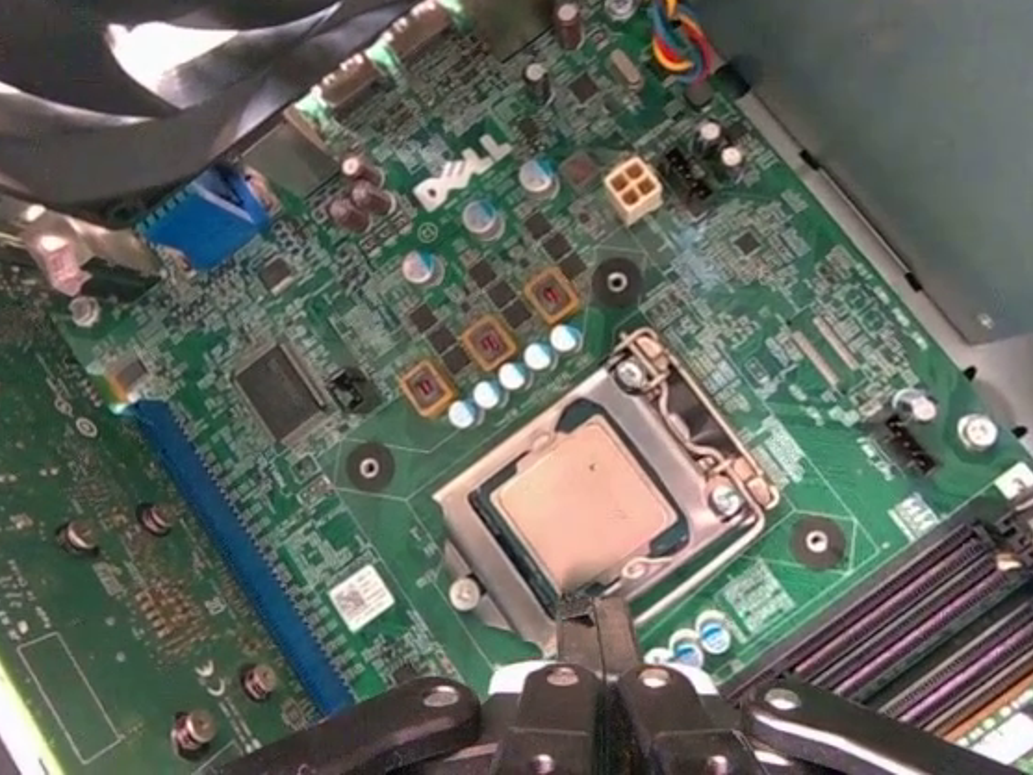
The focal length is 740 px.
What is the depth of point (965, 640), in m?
0.155
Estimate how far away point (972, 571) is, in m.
0.157
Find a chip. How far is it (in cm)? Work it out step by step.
Pixel: (273, 381)
Edges: (254, 353), (306, 429)
Size in pixels = sqrt((306 - 254)^2 + (429 - 353)^2) = 92 px
Real size ≈ 2.4 cm
Distance = focal length * real size / size in pixels = 740 * 2.4 / 92 = 19.3 cm
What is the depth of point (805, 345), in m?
0.172
